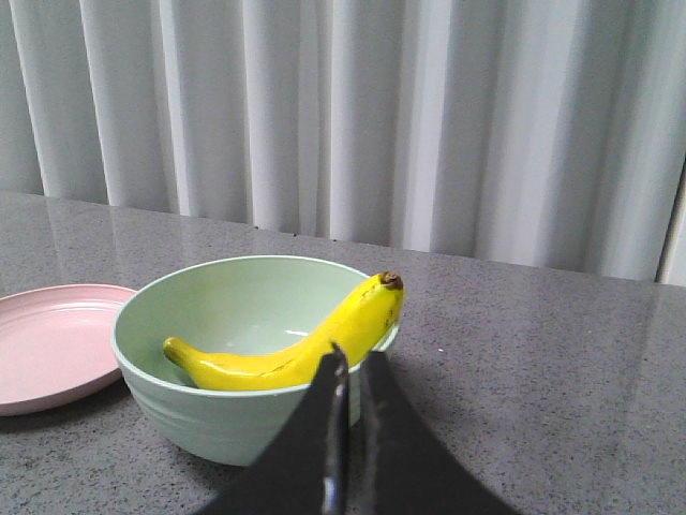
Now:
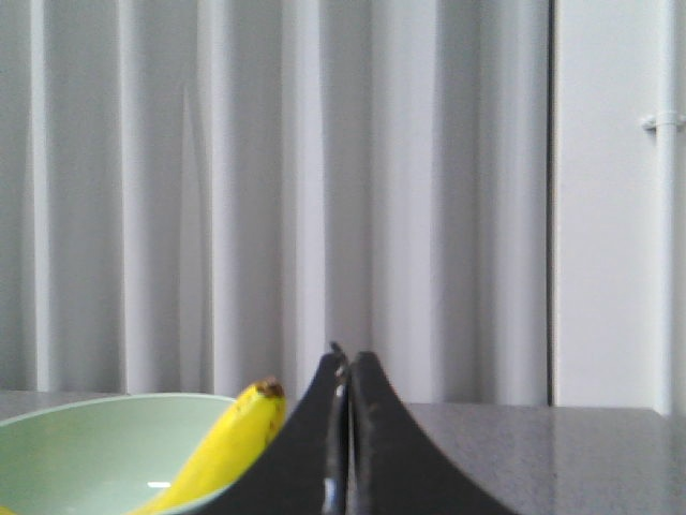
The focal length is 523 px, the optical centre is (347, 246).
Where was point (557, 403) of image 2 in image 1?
[666, 281]
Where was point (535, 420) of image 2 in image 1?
[637, 297]
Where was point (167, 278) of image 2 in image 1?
[287, 122]
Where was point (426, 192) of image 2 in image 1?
[566, 48]
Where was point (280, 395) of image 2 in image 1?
[399, 287]
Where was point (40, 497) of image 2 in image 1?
[203, 330]
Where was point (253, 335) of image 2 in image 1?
[366, 185]
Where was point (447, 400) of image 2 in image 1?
[550, 264]
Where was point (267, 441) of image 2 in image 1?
[386, 325]
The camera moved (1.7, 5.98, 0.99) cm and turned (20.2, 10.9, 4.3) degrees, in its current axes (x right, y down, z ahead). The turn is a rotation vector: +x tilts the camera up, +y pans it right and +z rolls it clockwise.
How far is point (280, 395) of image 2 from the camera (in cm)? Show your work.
In image 1: (399, 287)
Lens distortion: small
Corrected for the turn = (399, 287) rotated by (-20.2, -10.9, -4.3) degrees = (309, 486)
Parallax in y = 486 - 395 = 91 px
Pixels from centre = 486 - 246 = 240 px
Depth = (focal length · move down - pixels from centre · move ahead) / parallax = (523 · 5.98 - 240 · 0.99) / 91 = (3127.54 - 237.6) / 91 = 2889.94 / 91 = 31.8 cm
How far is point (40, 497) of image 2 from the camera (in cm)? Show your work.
In image 1: (203, 330)
Lens distortion: small
Corrected for the turn = (203, 330) rotated by (-20.2, -10.9, -4.3) degrees = (74, 575)
Parallax in y = 575 - 497 = 78 px
Pixels from centre = 575 - 246 = 329 px
Depth = (focal length · move down - pixels from centre · move ahead) / parallax = (523 · 5.98 - 329 · 0.99) / 78 = (3127.54 - 325.71) / 78 = 2801.83 / 78 = 35.9 cm
